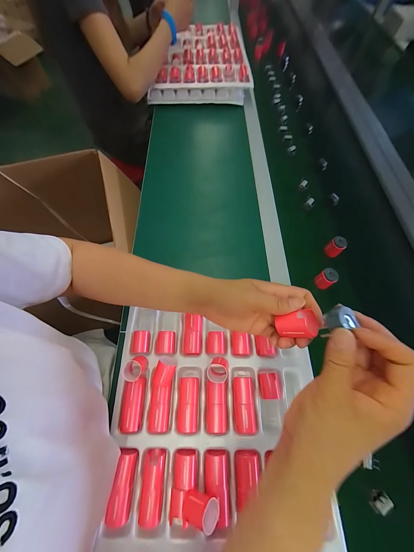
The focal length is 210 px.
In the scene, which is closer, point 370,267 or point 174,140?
point 370,267

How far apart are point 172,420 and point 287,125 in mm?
818

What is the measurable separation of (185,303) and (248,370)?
0.589 ft

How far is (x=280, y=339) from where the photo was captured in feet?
0.783

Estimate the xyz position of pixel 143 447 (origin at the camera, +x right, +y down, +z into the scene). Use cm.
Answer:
(-9.3, 25.0, 30.1)

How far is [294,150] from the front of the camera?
1.932 feet

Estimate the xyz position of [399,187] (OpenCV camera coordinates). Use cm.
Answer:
(57.6, -26.6, 61.8)

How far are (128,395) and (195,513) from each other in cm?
16.4

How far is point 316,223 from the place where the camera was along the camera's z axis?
524 mm

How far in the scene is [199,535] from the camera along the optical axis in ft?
0.864

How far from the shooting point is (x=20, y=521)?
14.1cm

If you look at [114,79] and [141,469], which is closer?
[141,469]

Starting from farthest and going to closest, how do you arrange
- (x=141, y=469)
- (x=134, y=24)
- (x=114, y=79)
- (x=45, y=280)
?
(x=134, y=24) > (x=114, y=79) > (x=141, y=469) > (x=45, y=280)

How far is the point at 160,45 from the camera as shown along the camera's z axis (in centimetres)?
58.5

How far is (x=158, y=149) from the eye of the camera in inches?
29.38

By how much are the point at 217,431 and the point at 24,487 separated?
0.225 metres

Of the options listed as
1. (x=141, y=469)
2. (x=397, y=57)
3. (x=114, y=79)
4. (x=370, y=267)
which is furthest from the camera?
(x=397, y=57)

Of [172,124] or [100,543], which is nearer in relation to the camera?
[100,543]

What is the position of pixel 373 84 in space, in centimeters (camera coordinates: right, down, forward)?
(104.7, -120.6, 129.5)

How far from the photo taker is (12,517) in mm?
138

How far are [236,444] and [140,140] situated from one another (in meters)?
1.035

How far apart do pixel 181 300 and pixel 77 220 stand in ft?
1.827

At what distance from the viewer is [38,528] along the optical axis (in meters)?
0.147
